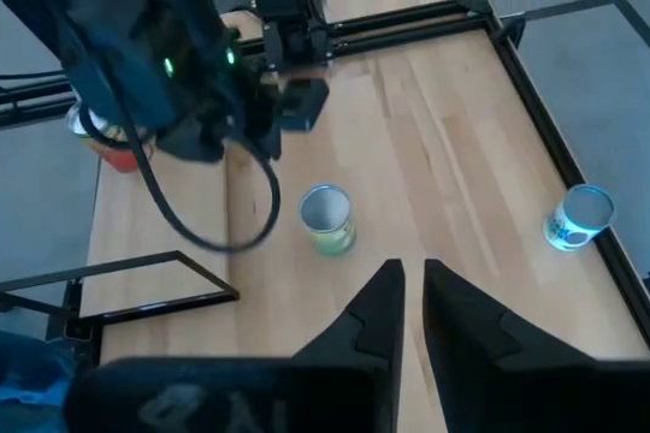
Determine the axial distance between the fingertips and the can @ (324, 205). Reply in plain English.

The can @ (324, 205) lies ahead of the gripper tips, along the gripper axis, by 381 millimetres.

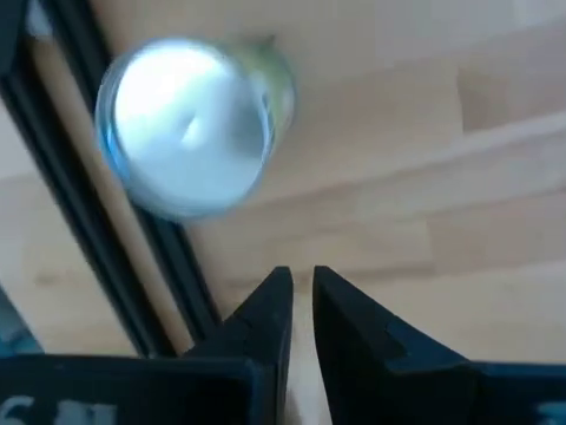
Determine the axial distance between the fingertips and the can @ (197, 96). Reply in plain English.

The can lies ahead of the gripper tips, along the gripper axis, by 44 millimetres.

